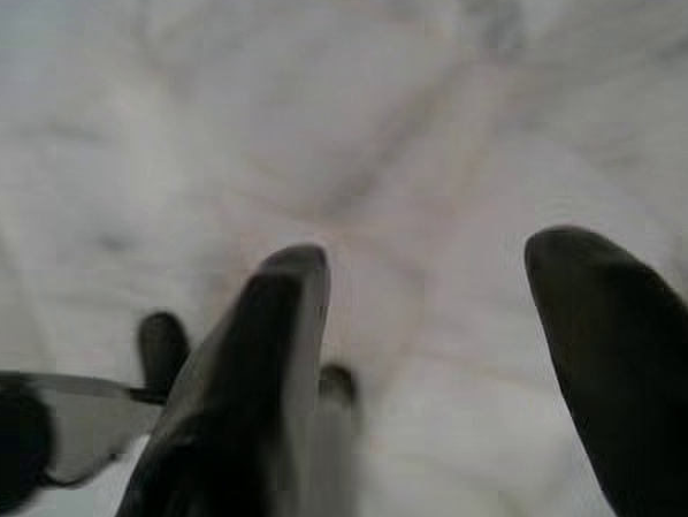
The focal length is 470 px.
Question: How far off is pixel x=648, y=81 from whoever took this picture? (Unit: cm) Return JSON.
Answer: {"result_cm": 84.9}

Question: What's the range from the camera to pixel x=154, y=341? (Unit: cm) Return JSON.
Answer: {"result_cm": 62.7}

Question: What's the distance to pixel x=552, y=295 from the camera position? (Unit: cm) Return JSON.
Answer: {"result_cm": 8.9}

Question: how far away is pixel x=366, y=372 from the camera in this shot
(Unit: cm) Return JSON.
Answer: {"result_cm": 64.5}

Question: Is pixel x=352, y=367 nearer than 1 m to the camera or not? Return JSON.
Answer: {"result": true}

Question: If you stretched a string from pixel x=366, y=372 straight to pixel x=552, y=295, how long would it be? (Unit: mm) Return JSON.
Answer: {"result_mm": 575}

